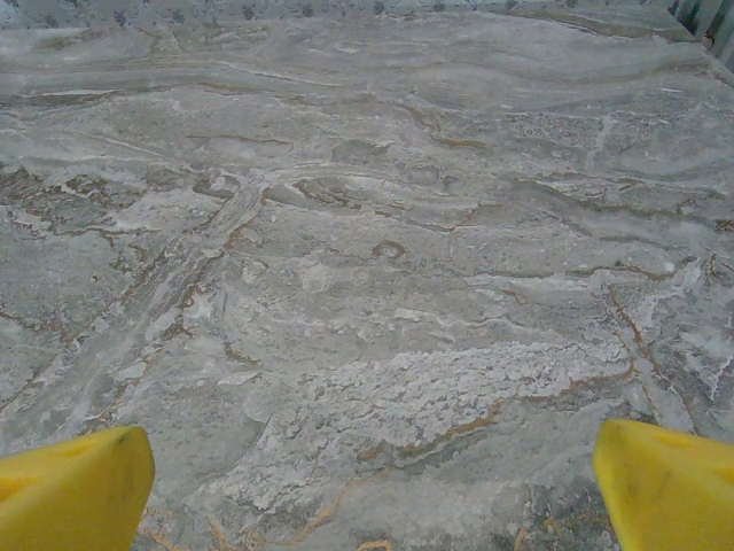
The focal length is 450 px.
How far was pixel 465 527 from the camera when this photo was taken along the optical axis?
137 millimetres

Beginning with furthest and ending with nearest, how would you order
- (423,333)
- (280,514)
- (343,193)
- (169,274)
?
(343,193), (169,274), (423,333), (280,514)

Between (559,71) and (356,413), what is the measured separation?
27.4 cm

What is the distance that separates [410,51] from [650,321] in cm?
25.4

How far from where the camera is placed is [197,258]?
21.0 cm

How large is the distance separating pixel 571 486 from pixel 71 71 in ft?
1.338

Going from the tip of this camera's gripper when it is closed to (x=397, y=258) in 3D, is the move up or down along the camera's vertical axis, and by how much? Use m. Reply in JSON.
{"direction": "up", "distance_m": 0.043}

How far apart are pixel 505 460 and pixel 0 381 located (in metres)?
0.192

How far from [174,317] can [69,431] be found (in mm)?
55

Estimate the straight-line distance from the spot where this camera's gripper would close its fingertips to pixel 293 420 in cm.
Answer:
7.4

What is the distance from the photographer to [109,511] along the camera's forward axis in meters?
0.080

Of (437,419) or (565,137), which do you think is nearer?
(437,419)

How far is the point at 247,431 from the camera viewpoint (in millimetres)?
158

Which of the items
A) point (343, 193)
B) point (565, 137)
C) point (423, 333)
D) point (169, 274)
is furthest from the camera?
point (565, 137)

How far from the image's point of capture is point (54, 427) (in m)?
0.161

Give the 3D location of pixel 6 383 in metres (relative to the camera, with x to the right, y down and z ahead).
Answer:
(-0.141, 0.042, 0.173)

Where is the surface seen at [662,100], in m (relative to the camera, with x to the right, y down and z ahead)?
(0.185, -0.110, 0.279)

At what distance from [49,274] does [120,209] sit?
4.7cm

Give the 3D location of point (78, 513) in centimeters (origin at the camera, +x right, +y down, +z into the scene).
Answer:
(-4.7, 3.9, 7.2)

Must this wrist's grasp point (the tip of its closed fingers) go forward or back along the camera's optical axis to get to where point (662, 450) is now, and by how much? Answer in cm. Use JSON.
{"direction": "back", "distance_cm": 1.8}

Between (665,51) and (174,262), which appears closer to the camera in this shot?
(174,262)

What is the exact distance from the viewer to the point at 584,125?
26.4 centimetres

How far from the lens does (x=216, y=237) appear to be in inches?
8.60

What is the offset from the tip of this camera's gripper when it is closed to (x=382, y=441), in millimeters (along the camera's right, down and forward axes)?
(4, 22, 61)

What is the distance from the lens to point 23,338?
0.186m

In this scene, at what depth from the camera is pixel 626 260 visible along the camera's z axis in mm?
200

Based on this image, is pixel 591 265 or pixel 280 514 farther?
pixel 591 265
